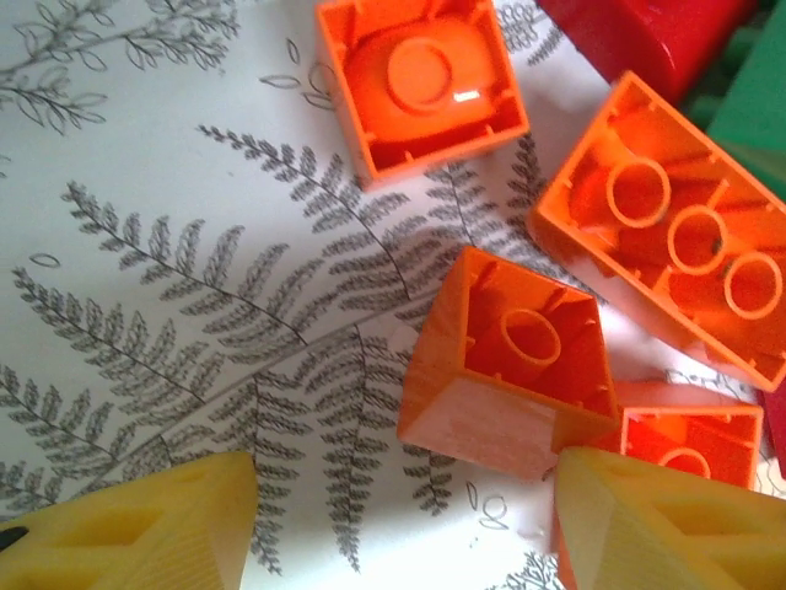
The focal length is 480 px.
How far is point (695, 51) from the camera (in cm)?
9.5
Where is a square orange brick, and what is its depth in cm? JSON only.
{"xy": [418, 74], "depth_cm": 8.8}
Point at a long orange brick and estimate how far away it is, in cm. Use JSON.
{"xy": [676, 246], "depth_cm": 10.0}
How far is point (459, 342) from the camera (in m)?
0.08
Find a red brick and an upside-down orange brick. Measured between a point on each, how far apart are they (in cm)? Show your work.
Red brick: pixel (651, 37), depth: about 9.2 cm
Upside-down orange brick: pixel (516, 357), depth: about 8.5 cm
Gap across the image: about 6.7 cm
Depth gap = 9.2 - 8.5 = 0.7 cm
Distance = sqrt(gap across the image^2 + depth gap^2) = sqrt(6.7^2 + 0.7^2) = 6.7 cm
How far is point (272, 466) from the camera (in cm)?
10.5
